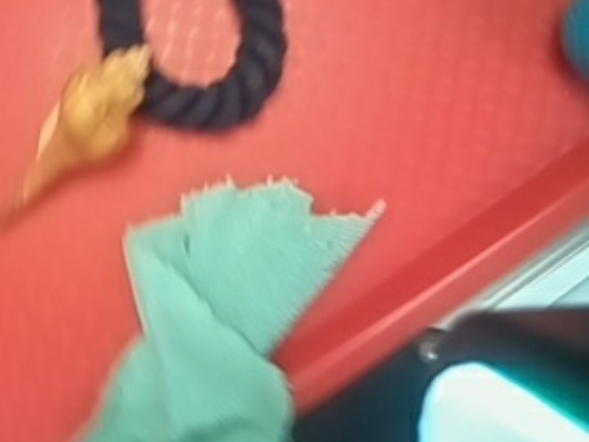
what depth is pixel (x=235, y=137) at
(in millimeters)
266 mm.

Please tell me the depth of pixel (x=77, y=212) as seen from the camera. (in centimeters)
26.2 cm.

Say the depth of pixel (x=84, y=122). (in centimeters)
22.2 cm.

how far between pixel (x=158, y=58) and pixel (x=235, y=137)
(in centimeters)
4.2 cm.

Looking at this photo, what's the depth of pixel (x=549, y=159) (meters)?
0.279 m.

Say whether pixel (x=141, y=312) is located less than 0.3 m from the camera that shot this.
Yes.

